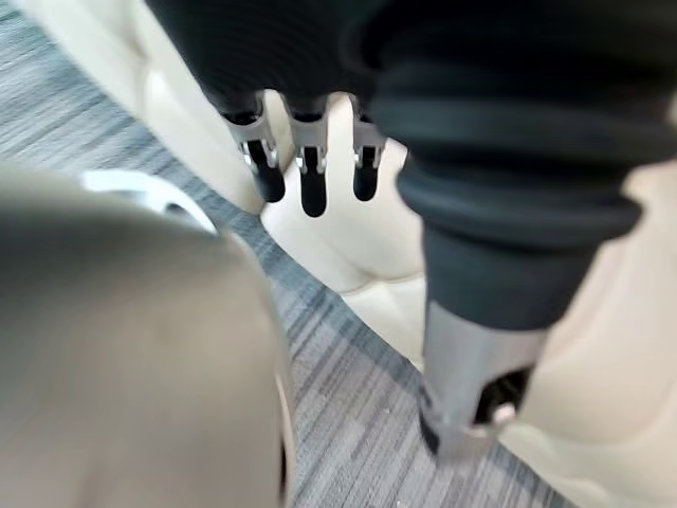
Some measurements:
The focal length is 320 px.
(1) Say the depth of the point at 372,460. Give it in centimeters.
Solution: Roughly 65.8 cm.
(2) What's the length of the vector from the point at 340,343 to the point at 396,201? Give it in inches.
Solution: Looks like 17.0 in.
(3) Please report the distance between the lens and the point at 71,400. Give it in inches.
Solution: I'd say 4.3 in.
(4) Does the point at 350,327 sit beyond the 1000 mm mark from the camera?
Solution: no
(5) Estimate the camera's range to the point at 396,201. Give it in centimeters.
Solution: It's roughly 31.8 cm from the lens.
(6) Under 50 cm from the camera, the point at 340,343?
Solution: no
